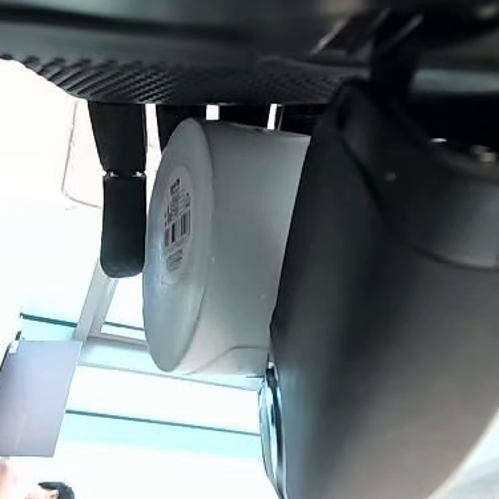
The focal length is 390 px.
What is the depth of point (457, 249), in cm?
4.4
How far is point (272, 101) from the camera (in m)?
0.097
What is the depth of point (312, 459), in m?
0.066
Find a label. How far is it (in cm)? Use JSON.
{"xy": [180, 193], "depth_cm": 10.4}
